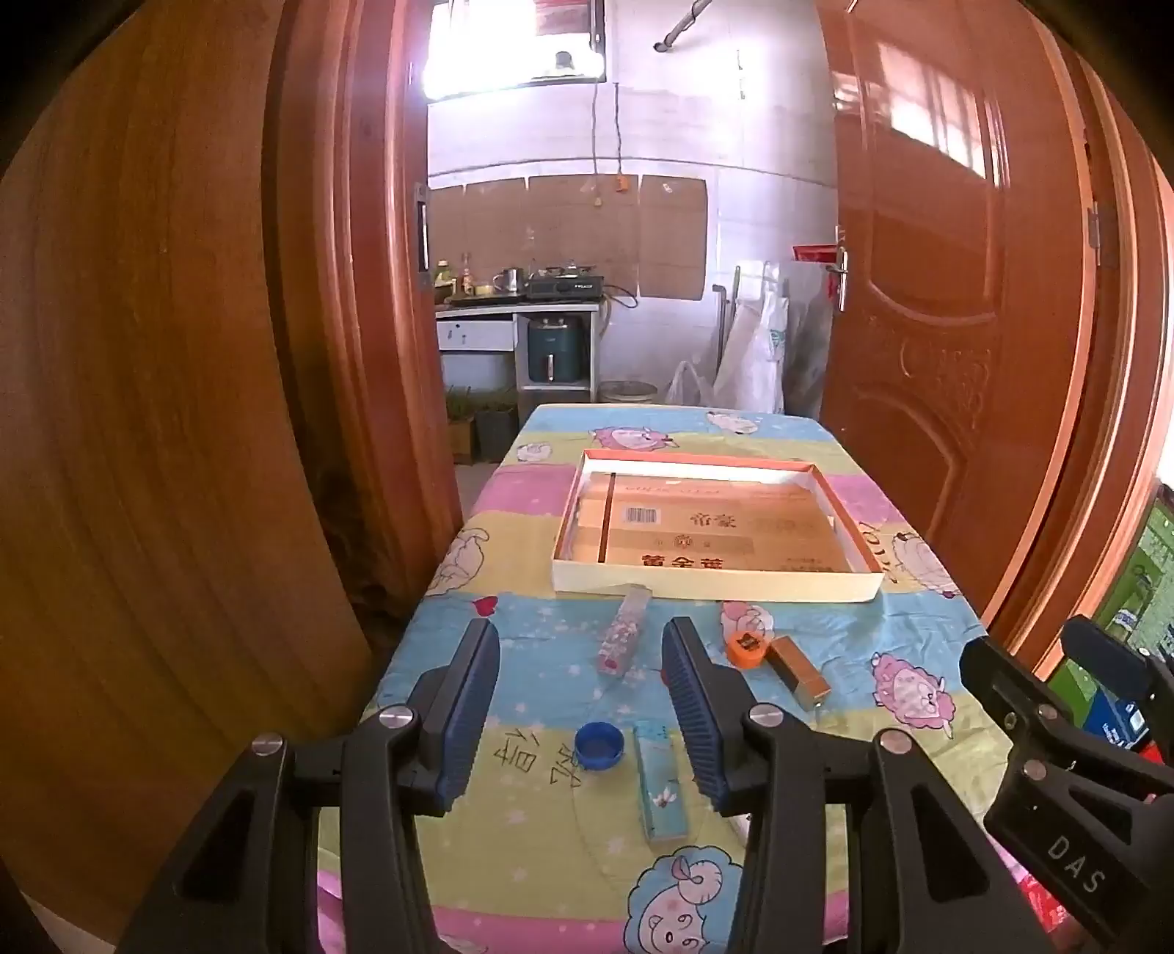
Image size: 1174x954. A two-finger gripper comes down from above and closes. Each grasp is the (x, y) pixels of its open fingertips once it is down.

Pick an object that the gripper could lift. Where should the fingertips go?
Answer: [[756, 691], [799, 634]]

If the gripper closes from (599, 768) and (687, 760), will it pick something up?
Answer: No

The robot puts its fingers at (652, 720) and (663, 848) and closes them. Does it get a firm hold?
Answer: Yes

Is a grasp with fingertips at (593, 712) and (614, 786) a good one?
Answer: Yes

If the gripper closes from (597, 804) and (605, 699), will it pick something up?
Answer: Yes

